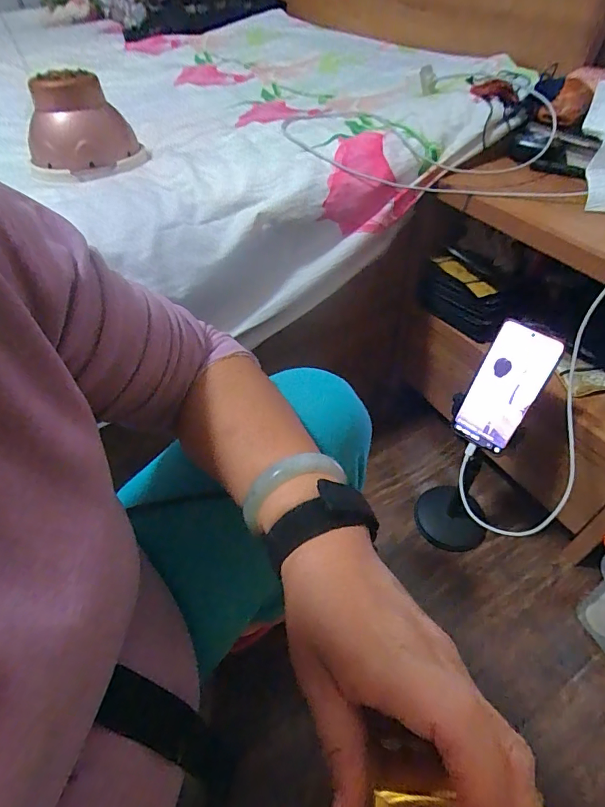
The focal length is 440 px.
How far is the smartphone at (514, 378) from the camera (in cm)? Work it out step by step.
Edge pixels: (537, 331), (475, 444)
Actual span parallel to the image plane ≈ 16.1 cm
Span in the image = √((537 − 475)² + (444 − 331)²) = 129 px
Distance = focal length × actual span / span in the image = 440 × 16.1 / 129 = 54.9 cm
